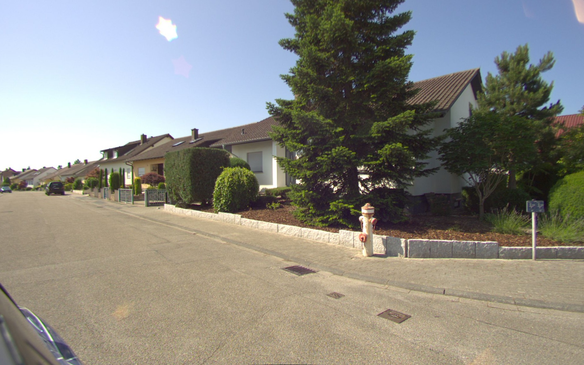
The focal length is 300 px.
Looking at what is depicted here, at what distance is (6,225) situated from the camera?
38.3ft

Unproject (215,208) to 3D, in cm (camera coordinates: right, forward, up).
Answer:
(-291, 1230, -105)

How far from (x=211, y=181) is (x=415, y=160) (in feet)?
30.2

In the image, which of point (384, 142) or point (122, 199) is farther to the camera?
point (122, 199)

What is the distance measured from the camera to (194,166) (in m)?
13.6

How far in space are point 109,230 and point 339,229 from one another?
7.69 metres

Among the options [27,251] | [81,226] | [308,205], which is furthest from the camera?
[81,226]

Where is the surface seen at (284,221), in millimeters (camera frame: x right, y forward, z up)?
(-95, 9588, -1234)

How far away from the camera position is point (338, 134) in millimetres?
8077

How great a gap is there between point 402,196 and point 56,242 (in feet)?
32.3

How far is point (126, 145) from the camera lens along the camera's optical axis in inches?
2251

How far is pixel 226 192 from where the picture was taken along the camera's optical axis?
12.1 m

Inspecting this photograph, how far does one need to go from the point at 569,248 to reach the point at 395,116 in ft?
16.2

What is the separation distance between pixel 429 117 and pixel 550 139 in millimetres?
4911

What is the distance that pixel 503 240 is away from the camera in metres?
6.26

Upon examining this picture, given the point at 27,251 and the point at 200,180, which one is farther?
the point at 200,180

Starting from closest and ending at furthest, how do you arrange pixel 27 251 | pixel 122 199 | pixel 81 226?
pixel 27 251
pixel 81 226
pixel 122 199

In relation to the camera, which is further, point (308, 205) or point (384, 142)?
point (308, 205)

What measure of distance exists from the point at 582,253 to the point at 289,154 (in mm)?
12952

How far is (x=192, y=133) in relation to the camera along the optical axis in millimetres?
33287

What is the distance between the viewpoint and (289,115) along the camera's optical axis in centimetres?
851

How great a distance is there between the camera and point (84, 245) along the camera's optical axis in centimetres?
767

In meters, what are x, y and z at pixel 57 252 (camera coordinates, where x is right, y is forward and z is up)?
(-5.25, 6.91, -1.56)
